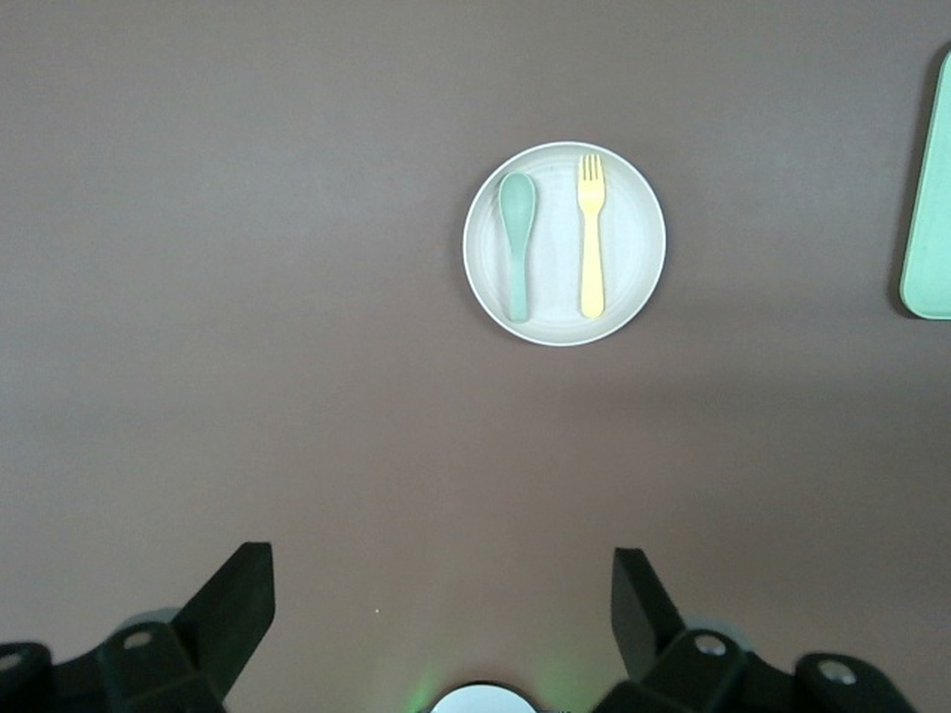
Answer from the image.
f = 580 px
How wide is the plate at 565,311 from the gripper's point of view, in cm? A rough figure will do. 20 cm
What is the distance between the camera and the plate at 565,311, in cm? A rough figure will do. 61 cm
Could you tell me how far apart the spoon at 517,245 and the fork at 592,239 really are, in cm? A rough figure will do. 8 cm
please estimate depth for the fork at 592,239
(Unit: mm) 583 mm
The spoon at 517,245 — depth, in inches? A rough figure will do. 23 in
